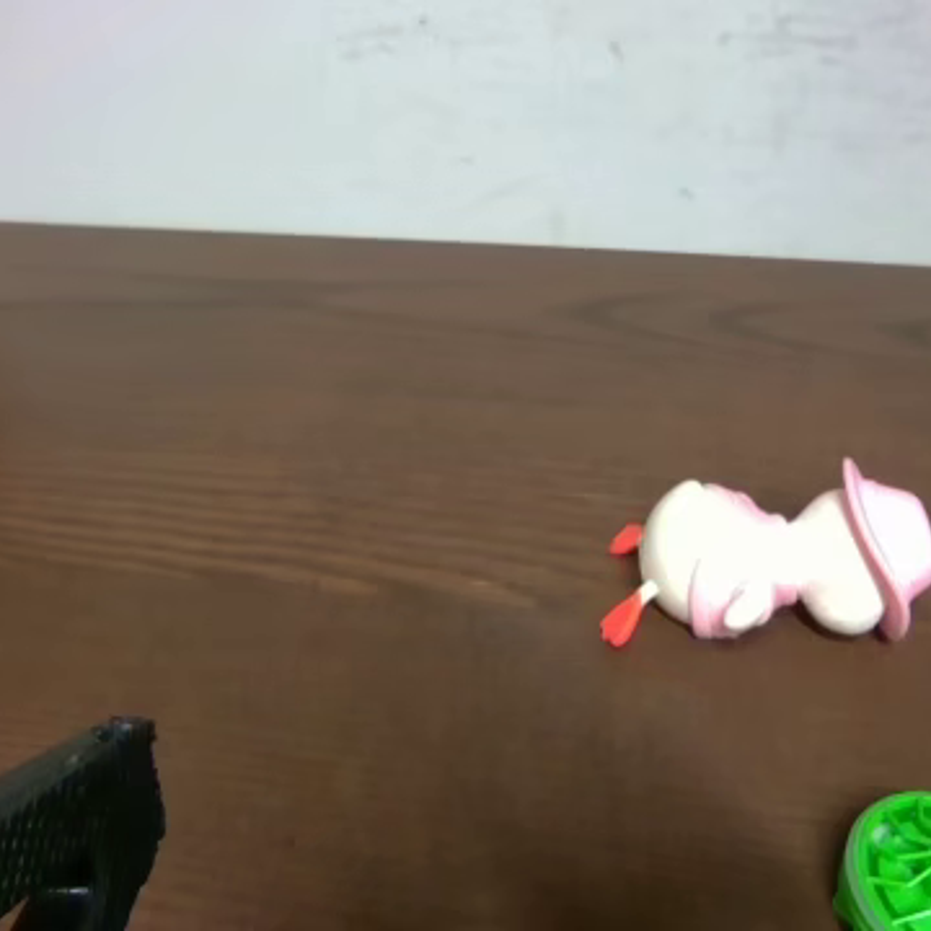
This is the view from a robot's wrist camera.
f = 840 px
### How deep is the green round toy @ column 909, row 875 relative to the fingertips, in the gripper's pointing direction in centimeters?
7.9 centimeters

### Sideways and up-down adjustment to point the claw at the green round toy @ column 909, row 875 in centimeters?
Right by 9.5 centimeters; down by 12.1 centimeters

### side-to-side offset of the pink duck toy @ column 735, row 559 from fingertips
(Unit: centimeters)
Right by 6.6 centimeters

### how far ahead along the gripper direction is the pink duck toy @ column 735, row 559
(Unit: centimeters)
18.3 centimeters

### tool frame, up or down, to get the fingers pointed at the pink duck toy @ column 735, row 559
Down

